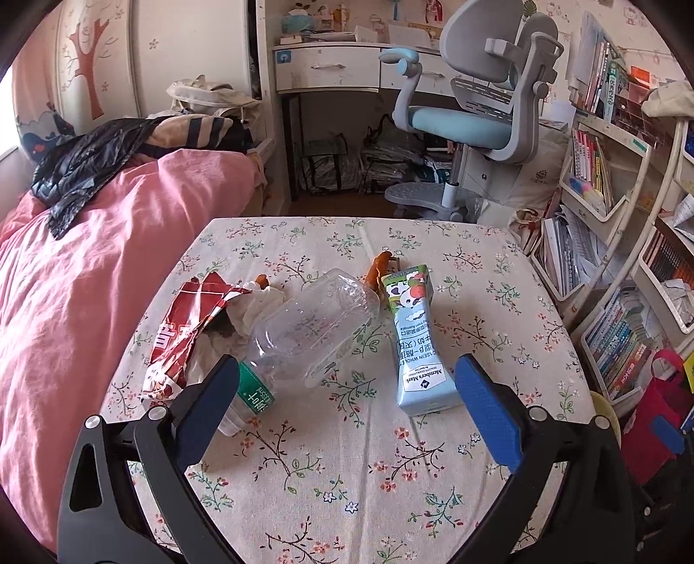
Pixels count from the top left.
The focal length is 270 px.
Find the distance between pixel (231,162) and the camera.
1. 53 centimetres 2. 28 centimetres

1

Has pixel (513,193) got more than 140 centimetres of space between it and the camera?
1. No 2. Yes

1

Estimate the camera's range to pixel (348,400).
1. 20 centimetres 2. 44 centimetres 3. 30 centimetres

1

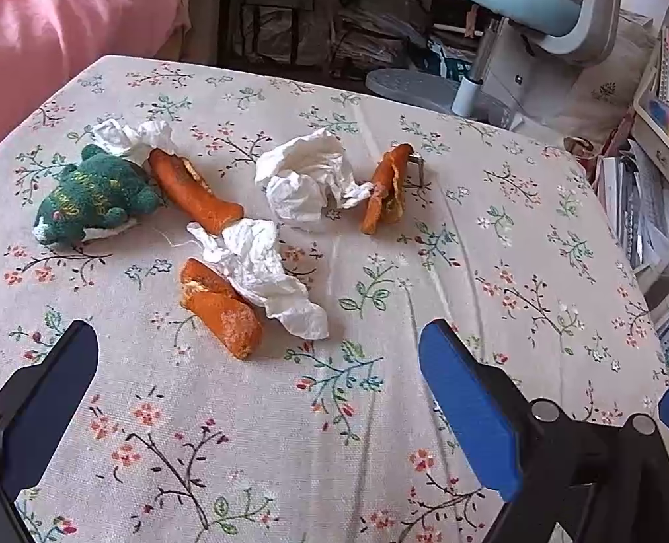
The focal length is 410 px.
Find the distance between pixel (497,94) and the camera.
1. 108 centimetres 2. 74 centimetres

1

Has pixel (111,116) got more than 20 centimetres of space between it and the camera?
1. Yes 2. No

1

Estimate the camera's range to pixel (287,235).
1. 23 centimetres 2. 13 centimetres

1

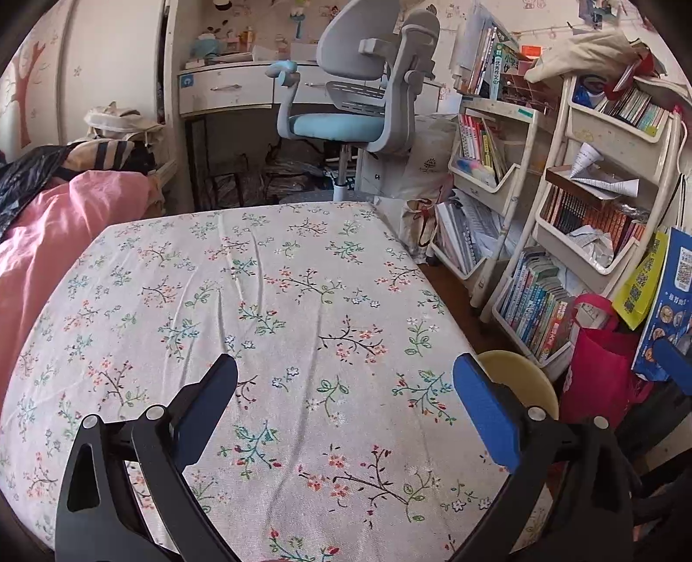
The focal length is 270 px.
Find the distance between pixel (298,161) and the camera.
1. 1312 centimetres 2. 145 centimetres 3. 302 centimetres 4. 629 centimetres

2

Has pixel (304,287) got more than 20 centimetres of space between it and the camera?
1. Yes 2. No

1

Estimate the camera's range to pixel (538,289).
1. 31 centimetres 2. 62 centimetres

2

